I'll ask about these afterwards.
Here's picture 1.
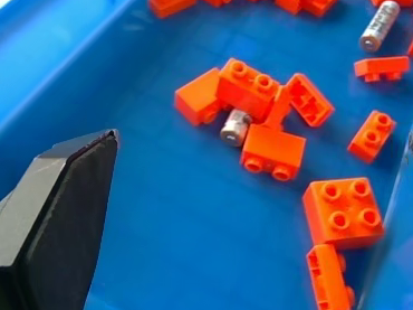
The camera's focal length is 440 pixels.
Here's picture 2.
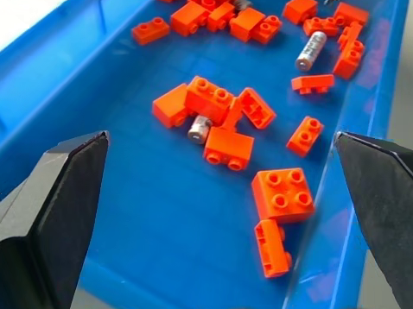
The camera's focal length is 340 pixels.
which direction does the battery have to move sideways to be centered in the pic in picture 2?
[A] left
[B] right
[A] left
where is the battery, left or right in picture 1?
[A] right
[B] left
[A] right
